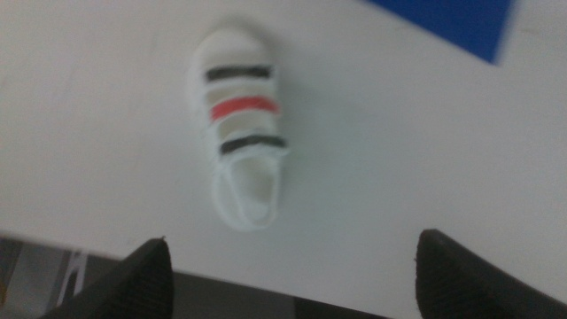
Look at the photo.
Depth reading at the shoe located at (241,128)? Answer in a sentence.
It's roughly 0.228 m from the lens.
What is the longest dimension of the shoe located at (241,128)? Tell me briefly.
Somewhere around 0.130 m.
